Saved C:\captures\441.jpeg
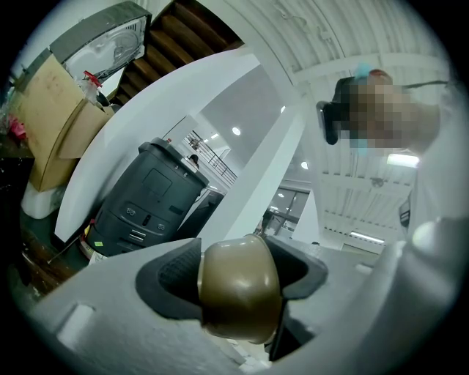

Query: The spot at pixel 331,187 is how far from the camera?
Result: 2.09m
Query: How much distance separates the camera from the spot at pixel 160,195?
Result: 0.64m
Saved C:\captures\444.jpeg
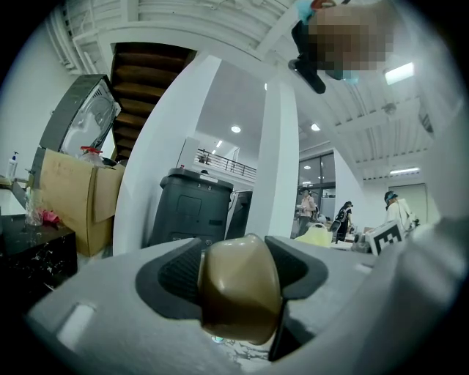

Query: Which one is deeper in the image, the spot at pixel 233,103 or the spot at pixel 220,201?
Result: the spot at pixel 233,103
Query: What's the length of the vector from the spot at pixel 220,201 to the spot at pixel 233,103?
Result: 4.33m
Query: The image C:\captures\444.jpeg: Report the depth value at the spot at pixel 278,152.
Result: 0.68m
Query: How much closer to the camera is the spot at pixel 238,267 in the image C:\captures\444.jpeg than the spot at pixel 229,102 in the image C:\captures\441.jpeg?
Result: 3.84m
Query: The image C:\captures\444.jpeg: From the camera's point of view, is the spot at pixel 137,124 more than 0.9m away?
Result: yes
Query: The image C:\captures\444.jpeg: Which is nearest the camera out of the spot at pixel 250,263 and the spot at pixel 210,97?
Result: the spot at pixel 250,263
